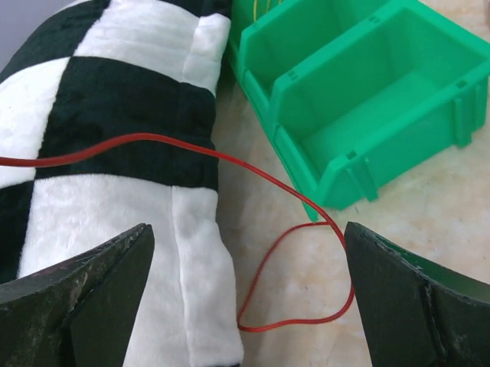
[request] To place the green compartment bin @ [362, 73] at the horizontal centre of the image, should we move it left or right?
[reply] Left
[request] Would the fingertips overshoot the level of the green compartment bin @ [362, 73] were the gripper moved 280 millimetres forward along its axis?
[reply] Yes
